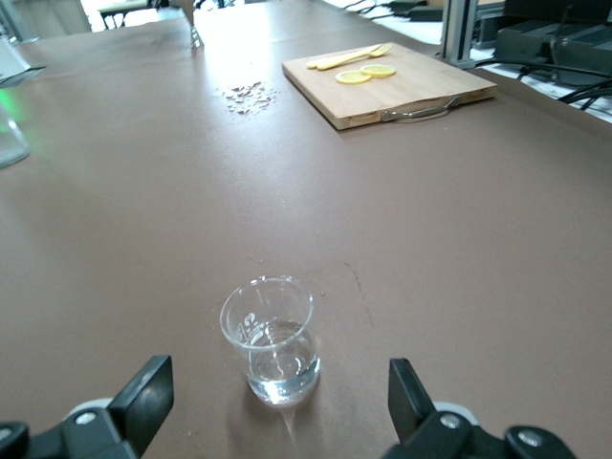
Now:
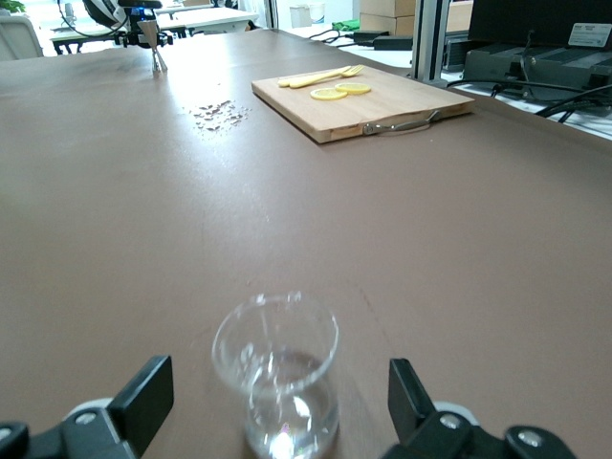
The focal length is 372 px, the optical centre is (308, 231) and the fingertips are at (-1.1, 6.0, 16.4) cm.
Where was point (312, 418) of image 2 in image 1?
[298, 367]
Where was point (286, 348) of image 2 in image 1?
[281, 316]
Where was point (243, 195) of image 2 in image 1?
[264, 180]
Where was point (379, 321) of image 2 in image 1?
[364, 299]
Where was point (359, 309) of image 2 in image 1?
[348, 288]
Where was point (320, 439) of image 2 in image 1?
[304, 384]
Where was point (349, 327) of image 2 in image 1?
[340, 303]
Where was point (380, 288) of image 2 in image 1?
[371, 270]
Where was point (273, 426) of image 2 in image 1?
[268, 374]
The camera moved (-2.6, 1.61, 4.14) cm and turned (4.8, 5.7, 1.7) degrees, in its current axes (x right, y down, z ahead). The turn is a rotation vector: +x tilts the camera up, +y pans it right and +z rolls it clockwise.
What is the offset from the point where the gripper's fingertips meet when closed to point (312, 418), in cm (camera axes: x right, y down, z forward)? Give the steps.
Same point in image 1: (298, 367)
Lens distortion: small
Without the rotation = (298, 367) rotated by (-4.8, -5.7, -1.7) degrees = (264, 406)
Parallax in x = 264 − 312 = -48 px
Pixels from centre = 264 − 308 = -44 px
Depth = (focal length × move right − pixels from centre × move ahead) / parallax = (372 × (-2.6) − (-44) × 4.14) / (-48) = (-967.2 − (-182.16)) / (-48) = -785.04 / (-48) = 16.4 cm
Right of the camera = (x − centre x) × depth / focal length = (312 − 308) × 16.4 / 372 = 0.2 cm
Down from the camera = (y − centre y) × depth / focal length = (418 − 231) × 16.4 / 372 = 8.2 cm
From the fingertips = (right, down, depth) − fingertips = (0.2, 8.2, 16.4) − (-1.1, 6.0, 16.4) = (1.3, 2.2, 0.0) cm
Between the fingers? no
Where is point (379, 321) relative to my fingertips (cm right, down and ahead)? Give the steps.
Same point in image 1: (364, 299)
Lens distortion: small
Without the rotation = (364, 299) rotated by (-4.8, -5.7, -1.7) degrees = (330, 330)
Parallax in x = 330 − 379 = -49 px
Pixels from centre = 330 − 308 = 22 px
Depth = (focal length × move right − pixels from centre × move ahead) / parallax = (372 × (-2.6) − 22 × 4.14) / (-49) = (-967.2 − 91.08) / (-49) = -1058.28 / (-49) = 21.6 cm
Right of the camera = (x − centre x) × depth / focal length = (379 − 308) × 21.6 / 372 = 4.1 cm
Down from the camera = (y − centre y) × depth / focal length = (321 − 231) × 21.6 / 372 = 5.2 cm
From the fingertips = (right, down, depth) − fingertips = (4.1, 5.2, 21.6) − (-1.1, 6.0, 16.4) = (5.2, -0.8, 5.2) cm
Between the fingers? no
